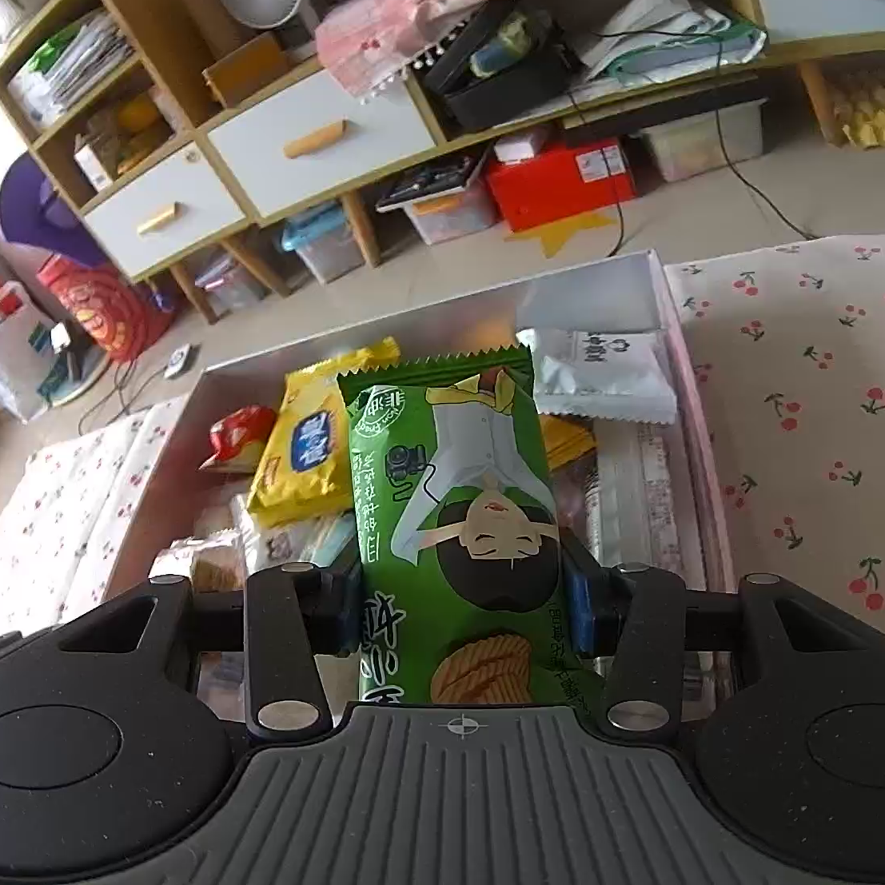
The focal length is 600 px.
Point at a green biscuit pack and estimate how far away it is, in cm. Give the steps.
Location: (452, 500)
Opposite edges: (359, 543), (557, 529)
Size in the image = √((557 - 359)² + (543 - 529)²) = 198 px
Real size ≈ 3.9 cm
Depth = focal length × real size / size in the image = 600 × 3.9 / 198 = 11.8 cm
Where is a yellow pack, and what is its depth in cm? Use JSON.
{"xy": [301, 479], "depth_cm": 22.7}
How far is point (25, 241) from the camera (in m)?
1.069
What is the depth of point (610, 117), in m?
0.833
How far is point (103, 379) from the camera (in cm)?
140.8
